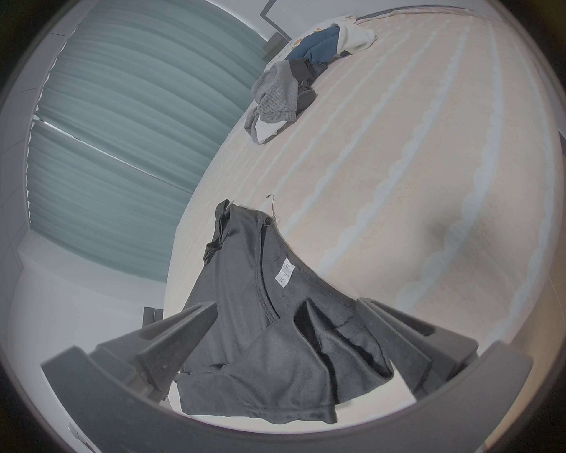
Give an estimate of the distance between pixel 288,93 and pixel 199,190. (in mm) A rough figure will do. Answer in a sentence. My estimate is 927 millimetres.
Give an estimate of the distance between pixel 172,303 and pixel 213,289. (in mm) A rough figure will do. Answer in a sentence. My estimate is 546 millimetres.
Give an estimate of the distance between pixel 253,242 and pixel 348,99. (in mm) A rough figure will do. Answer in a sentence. My estimate is 307 millimetres.
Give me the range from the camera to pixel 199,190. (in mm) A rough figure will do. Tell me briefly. Looks like 985 millimetres.
